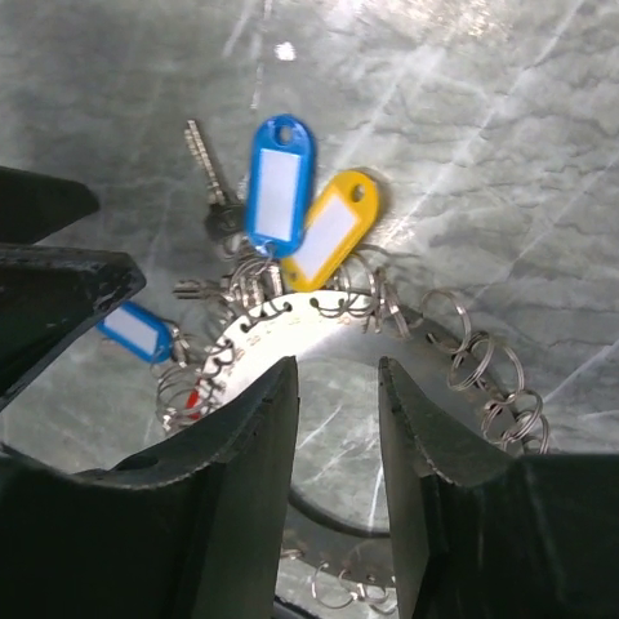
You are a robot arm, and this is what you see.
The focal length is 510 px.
[request] Where is the key @ 225,218 left-right relative to the gripper fingers, and how far in inches? Answer in JSON. Count left as positive.
[reply] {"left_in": 1.7}
[request] Is the blue tag @ 283,168 on the left or right of the gripper as seen in the photo? Answer in JSON.
[reply] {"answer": "left"}
[request] Estimate how far from the lens the blue tag @ 283,168 is. Answer in inches. Answer in JSON.
[reply] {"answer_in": 6.8}
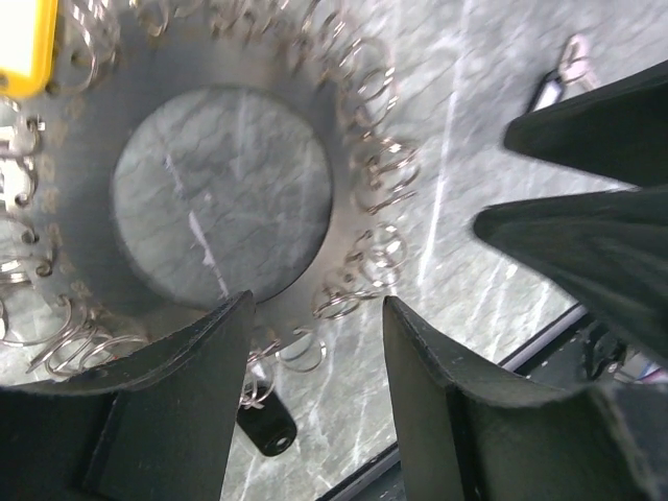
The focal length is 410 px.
[request] Where is the yellow-tagged key @ 26,20 left-right relative to the gripper fingers, and how far in inches? Answer in JSON. Count left as positive.
[reply] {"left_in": 2.9}
[request] Estimate how far from the lens the yellow-tagged key @ 26,20 is. Answer in inches. Answer in JSON.
[reply] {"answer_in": 4.2}
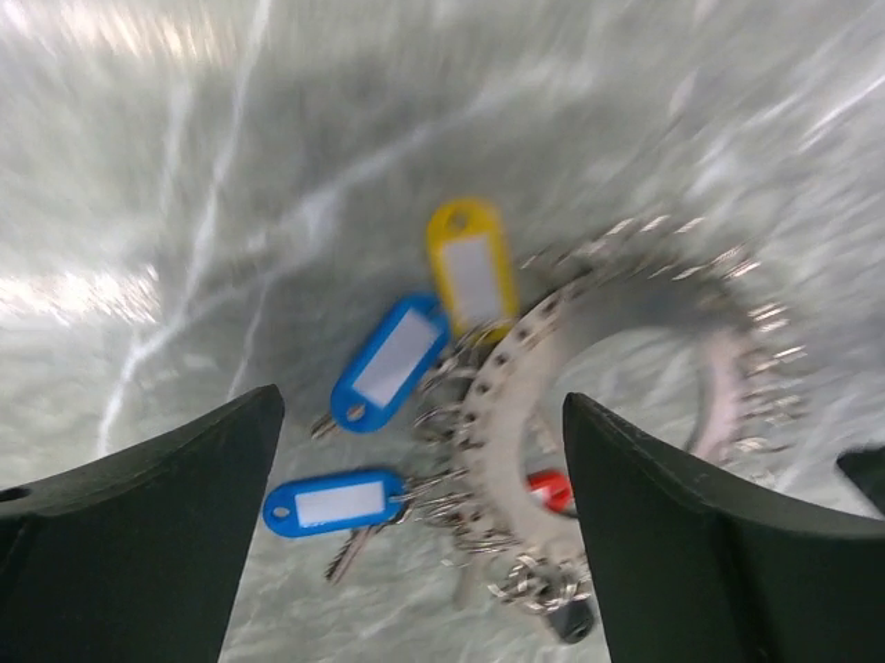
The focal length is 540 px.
[request] Where is the yellow-tagged key @ 468,252 left-right relative to the gripper fingers, and how far in inches? Answer in JSON. Count left as positive.
[reply] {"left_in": -0.5}
[request] Estimate how far from the lens the blue-tagged key @ 404,346 is. Answer in inches. Answer in JSON.
[reply] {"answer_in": 6.9}
